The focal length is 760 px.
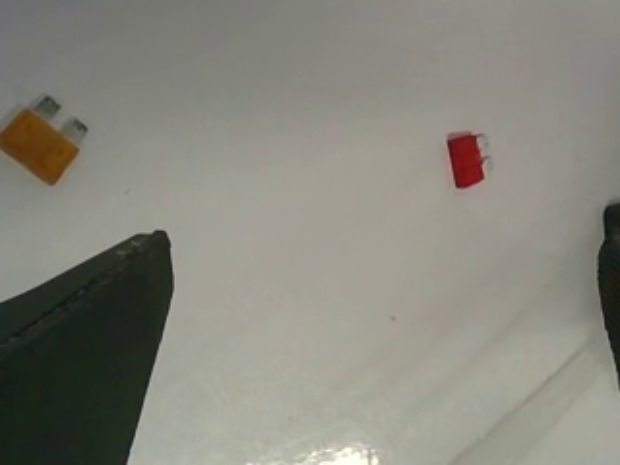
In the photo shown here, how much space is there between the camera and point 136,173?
225mm

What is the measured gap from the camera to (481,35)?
11.06 inches

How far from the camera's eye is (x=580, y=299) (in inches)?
12.45

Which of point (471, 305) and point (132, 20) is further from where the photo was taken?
point (471, 305)

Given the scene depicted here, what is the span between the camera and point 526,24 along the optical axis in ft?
0.956

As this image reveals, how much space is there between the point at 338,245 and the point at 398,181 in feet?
0.107

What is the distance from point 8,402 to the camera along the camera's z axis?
0.101 m

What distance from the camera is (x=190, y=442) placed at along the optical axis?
24.0 centimetres

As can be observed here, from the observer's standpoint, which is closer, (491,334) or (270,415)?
(270,415)

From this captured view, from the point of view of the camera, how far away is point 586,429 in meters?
0.323

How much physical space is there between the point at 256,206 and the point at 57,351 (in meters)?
0.134

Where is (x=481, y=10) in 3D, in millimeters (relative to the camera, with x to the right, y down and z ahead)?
(66, -85, 280)

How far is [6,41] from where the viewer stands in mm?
206

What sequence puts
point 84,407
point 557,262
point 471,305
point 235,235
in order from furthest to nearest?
point 557,262, point 471,305, point 235,235, point 84,407

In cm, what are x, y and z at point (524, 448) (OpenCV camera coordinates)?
(8.6, 8.6, 30.6)

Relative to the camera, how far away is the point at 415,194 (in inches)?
10.72

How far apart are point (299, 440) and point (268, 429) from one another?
13 millimetres

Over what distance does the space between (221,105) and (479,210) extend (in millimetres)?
110

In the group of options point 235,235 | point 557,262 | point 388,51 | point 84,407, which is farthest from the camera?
point 557,262

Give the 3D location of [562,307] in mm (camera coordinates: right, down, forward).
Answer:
(105, 31, 311)

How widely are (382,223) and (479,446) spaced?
0.320ft

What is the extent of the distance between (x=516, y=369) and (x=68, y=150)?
188 millimetres
